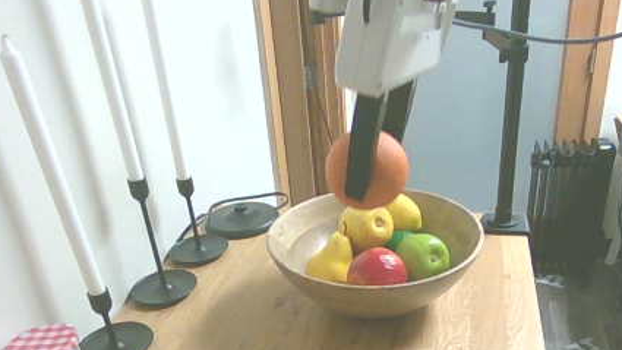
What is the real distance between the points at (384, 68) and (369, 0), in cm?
4.6
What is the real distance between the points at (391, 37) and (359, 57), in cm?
2.6
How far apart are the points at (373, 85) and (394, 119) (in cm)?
13.7
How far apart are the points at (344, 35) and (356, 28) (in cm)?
1.0
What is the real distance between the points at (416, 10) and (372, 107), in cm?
8.0
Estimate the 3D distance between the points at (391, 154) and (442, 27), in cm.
12.6
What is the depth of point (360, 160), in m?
0.498
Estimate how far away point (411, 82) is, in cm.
53.2
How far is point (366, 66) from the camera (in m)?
0.407
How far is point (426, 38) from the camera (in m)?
0.501
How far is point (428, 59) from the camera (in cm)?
52.9
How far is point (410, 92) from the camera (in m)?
0.539
